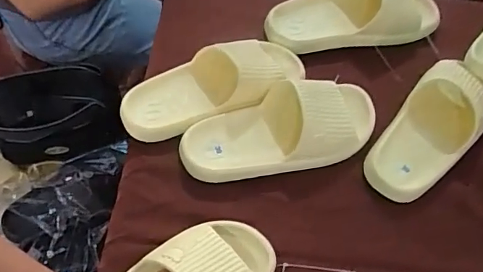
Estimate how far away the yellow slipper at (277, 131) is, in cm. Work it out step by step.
Edge pixels: (179, 143), (375, 114)
Real size across the view ≈ 24.7 cm
Apparent size = √((375 − 179)² + (143 − 114)²) = 198 px
Focal length ≈ 460 px
Distance from the camera = focal length × real size ÷ apparent size = 460 × 24.7 ÷ 198 = 57.4 cm
